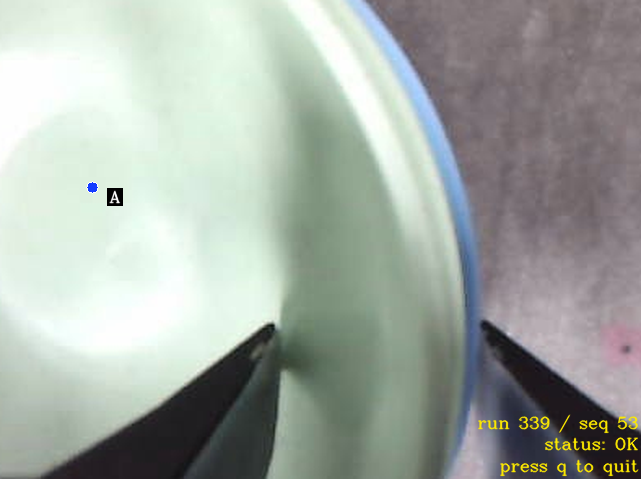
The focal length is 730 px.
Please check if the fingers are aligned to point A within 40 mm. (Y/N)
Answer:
N
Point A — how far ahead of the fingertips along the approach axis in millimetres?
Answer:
Still 32 mm.
